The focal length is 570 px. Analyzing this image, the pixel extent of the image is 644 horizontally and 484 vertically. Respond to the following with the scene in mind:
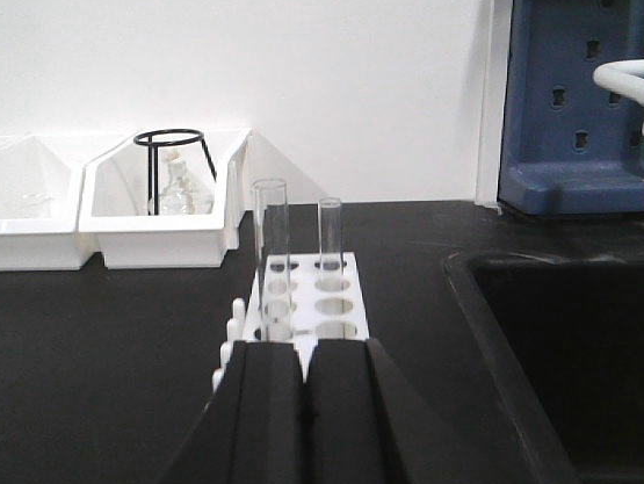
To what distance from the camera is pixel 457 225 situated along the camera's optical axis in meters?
0.721

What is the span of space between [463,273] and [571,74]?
1.029 feet

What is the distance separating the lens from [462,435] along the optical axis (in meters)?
0.383

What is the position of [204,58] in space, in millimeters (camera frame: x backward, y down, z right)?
(-753, -242, -154)

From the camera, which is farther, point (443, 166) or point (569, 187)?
point (443, 166)

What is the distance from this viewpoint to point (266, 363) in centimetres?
10.4

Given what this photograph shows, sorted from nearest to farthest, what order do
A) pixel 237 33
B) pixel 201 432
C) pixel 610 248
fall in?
pixel 201 432
pixel 610 248
pixel 237 33

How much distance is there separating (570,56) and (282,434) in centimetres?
74.5

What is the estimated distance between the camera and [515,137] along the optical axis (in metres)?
0.751

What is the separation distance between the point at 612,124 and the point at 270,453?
30.86 inches

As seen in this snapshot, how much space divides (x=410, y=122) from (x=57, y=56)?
47.7 centimetres

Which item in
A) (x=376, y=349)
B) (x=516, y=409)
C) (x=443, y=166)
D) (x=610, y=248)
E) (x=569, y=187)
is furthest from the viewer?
(x=443, y=166)

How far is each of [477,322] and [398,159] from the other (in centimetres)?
34.1

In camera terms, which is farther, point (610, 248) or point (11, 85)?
point (11, 85)

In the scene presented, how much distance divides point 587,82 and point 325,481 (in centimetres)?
76.2

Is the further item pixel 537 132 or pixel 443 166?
pixel 443 166

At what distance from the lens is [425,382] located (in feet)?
1.431

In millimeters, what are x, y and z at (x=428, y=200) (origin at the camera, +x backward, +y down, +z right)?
(-814, -59, 149)

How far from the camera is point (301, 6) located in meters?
0.728

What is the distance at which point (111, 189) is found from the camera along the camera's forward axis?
0.661 metres

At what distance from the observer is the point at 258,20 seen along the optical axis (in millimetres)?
734

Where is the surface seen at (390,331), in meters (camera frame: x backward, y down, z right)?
(-0.502, 0.077, 0.059)

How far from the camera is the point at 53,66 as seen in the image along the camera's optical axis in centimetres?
76.0
